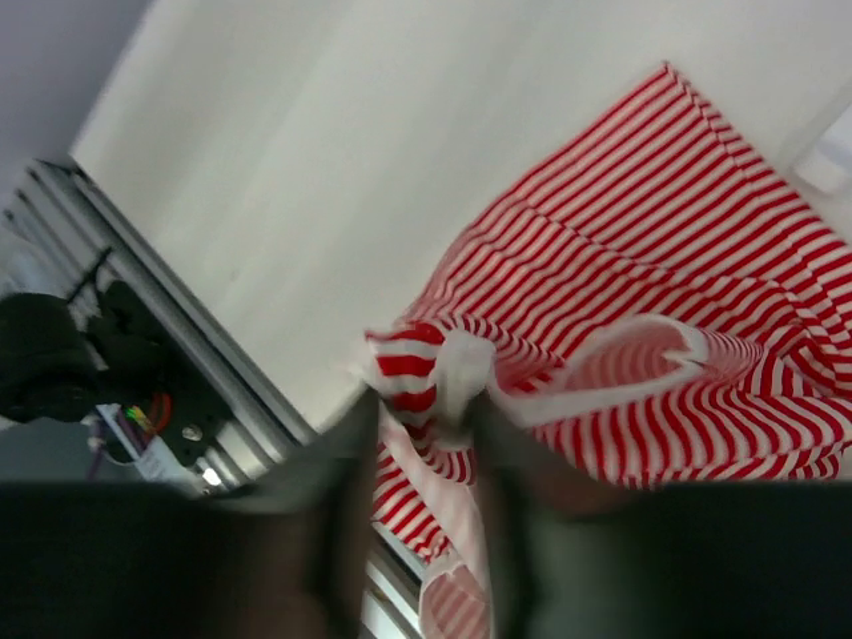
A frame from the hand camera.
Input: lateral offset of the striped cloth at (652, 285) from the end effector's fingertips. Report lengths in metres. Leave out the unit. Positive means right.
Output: 0.136
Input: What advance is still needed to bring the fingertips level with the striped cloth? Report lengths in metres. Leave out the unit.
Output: 0.139
